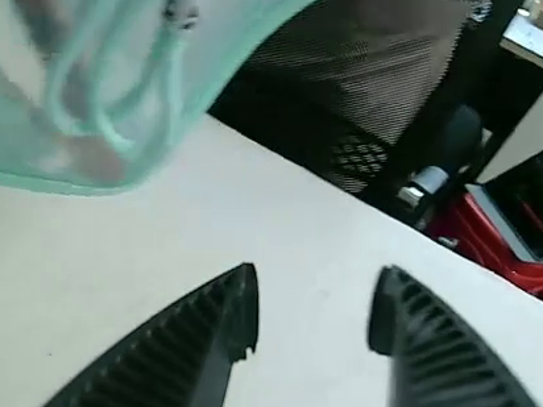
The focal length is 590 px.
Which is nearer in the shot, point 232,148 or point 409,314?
point 409,314

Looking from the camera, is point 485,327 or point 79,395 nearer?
point 79,395

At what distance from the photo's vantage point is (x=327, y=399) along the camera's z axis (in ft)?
1.27

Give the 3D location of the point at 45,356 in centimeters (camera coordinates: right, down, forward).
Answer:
(-12.4, 8.4, 33.6)

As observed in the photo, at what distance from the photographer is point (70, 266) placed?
1.274 ft

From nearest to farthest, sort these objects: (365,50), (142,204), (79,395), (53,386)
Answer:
(79,395) < (53,386) < (142,204) < (365,50)

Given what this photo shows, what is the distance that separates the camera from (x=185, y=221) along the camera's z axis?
0.46 metres

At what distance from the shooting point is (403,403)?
0.294 ft

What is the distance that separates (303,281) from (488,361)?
36.5 cm

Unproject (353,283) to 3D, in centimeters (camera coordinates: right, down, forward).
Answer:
(6.7, 6.5, 48.1)

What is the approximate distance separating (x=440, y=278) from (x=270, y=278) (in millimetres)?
173

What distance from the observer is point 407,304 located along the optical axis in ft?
0.38

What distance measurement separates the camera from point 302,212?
1.711ft

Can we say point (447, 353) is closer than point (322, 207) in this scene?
Yes

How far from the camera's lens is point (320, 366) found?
406 mm

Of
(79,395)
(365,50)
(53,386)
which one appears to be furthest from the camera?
(365,50)

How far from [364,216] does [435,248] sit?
7.6 centimetres

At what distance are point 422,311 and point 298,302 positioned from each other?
0.33 meters

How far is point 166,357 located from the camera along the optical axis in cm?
10.2

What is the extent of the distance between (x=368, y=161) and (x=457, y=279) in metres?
0.36

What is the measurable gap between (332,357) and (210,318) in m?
0.32

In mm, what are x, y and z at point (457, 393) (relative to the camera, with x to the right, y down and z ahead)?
(28, 29, 91)

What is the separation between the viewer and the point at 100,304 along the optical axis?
375mm
